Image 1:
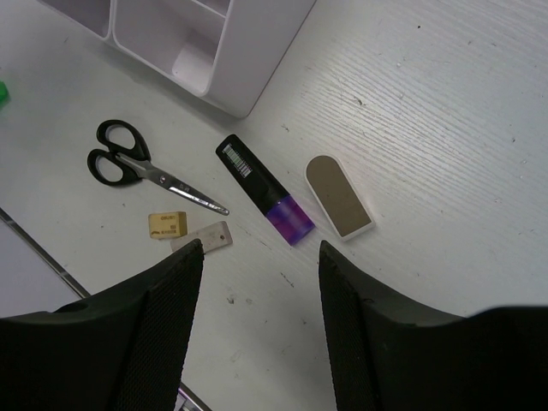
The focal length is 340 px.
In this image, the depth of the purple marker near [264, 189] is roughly 10.7 in.
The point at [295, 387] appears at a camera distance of 11.0 in.
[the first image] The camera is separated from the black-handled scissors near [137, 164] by 12.6 in.
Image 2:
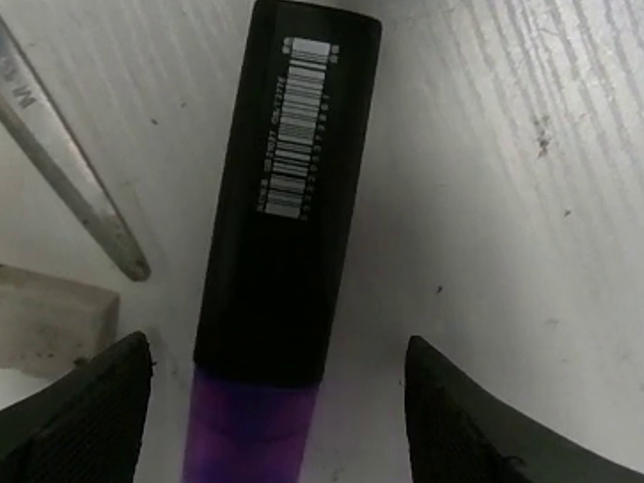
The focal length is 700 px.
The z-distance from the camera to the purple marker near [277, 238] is 5.1 in.
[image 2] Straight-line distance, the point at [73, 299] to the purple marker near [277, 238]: 2.0 in.
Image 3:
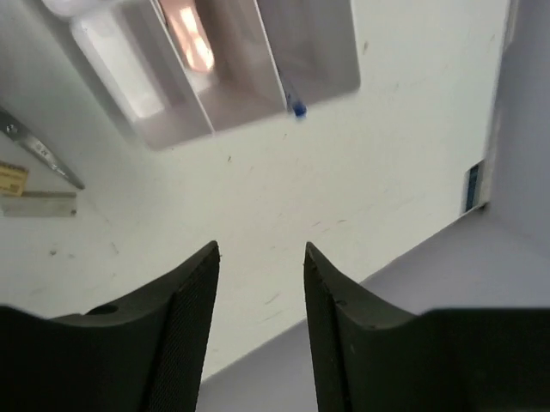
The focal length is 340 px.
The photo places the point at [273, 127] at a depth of 14.3 in.
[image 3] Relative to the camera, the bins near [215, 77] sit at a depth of 12.1 in.
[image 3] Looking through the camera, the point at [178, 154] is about 13.1 in away.
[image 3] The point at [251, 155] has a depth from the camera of 14.6 in.
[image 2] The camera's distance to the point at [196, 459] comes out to 5.6 in.
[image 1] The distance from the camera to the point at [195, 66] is 11.8 in.
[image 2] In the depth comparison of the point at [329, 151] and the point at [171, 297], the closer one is the point at [329, 151].
